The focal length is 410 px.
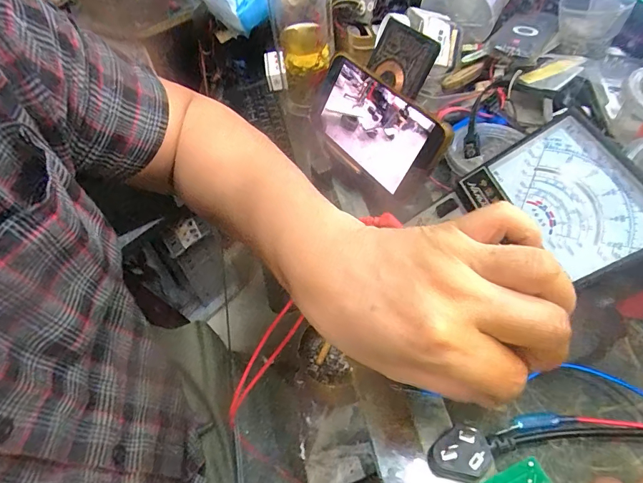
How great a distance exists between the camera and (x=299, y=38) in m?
0.474

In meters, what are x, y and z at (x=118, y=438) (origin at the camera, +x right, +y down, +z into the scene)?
(-0.153, 0.148, 0.320)

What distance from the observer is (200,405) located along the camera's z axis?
1.582 ft

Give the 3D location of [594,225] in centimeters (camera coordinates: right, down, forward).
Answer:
(15.8, -0.9, 23.3)

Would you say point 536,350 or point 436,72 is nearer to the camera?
point 536,350

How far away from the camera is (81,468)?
11.23 inches

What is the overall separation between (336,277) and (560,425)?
17.6 centimetres

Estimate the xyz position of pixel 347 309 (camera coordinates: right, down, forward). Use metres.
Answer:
(0.014, 0.035, 0.216)

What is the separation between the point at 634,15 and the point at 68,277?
53.0 cm

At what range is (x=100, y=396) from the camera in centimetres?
31.7

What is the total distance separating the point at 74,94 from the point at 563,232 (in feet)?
1.060

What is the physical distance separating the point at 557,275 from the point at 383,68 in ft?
0.898

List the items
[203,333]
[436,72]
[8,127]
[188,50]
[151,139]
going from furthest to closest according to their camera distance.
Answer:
[188,50], [203,333], [436,72], [151,139], [8,127]

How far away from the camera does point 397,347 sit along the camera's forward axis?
0.202m

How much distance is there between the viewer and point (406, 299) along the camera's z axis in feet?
0.661

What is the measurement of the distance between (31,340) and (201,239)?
0.886 metres

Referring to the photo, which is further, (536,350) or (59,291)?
(59,291)

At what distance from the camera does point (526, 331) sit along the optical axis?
190 mm

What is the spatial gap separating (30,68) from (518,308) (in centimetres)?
30.1

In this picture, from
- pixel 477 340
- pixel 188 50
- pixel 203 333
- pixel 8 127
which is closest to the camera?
pixel 477 340

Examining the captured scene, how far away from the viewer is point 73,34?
28.2cm

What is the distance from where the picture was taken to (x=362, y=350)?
220 mm

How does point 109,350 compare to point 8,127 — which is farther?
point 109,350
